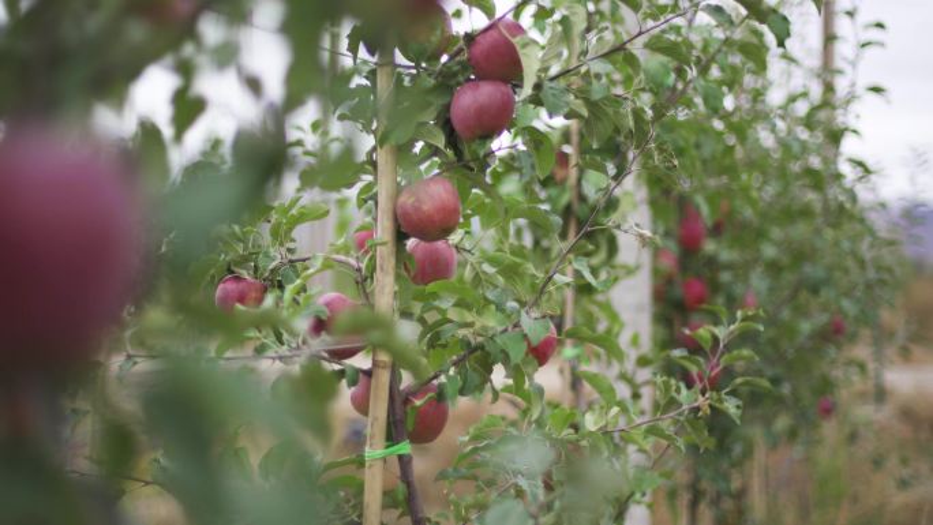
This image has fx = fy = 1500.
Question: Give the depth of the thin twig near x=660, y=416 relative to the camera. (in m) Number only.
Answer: 1.92

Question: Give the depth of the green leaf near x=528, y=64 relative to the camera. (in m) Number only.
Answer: 1.58

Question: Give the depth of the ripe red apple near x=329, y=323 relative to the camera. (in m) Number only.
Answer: 1.57

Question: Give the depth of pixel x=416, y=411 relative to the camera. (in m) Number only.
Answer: 1.73

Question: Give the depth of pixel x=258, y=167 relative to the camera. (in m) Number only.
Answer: 0.90

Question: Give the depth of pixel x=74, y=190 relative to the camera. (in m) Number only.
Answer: 0.86

